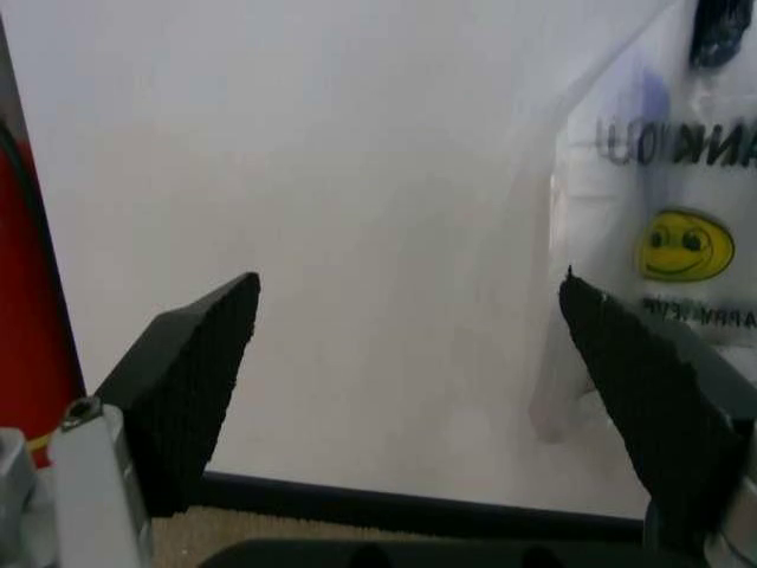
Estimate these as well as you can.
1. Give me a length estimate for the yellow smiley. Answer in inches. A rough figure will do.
4 in
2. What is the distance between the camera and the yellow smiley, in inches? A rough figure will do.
16 in
